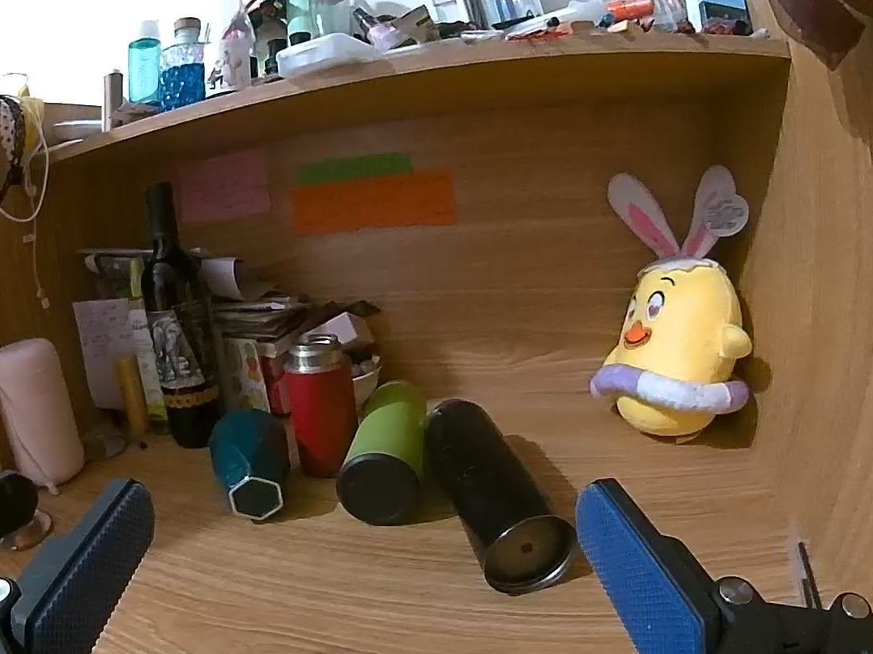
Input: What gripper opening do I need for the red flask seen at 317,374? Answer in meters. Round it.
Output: 0.06 meters.
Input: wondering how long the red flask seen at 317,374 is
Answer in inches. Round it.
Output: 5 inches.
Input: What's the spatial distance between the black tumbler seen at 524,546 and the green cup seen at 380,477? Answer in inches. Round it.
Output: 5 inches.
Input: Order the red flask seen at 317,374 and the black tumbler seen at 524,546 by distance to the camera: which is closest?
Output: The black tumbler.
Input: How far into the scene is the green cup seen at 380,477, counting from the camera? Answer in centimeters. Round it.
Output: 37 centimeters.
